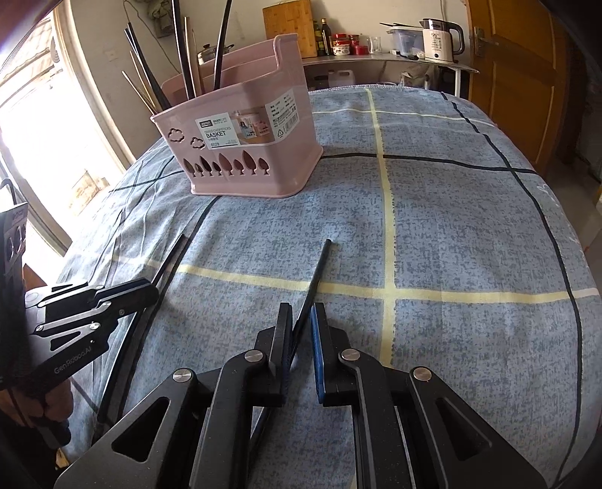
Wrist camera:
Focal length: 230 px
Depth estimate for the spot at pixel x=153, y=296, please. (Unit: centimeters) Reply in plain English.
The camera sees the spot at pixel x=153, y=296 at a depth of 15.2 centimeters.
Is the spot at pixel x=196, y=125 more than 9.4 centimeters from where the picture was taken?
yes
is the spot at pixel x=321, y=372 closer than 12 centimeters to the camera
yes
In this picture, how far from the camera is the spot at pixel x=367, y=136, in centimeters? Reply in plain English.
The spot at pixel x=367, y=136 is at a depth of 24.0 centimeters.
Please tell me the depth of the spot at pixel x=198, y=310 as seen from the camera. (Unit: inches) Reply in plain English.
From the lens, the spot at pixel x=198, y=310 is about 5.8 inches away.
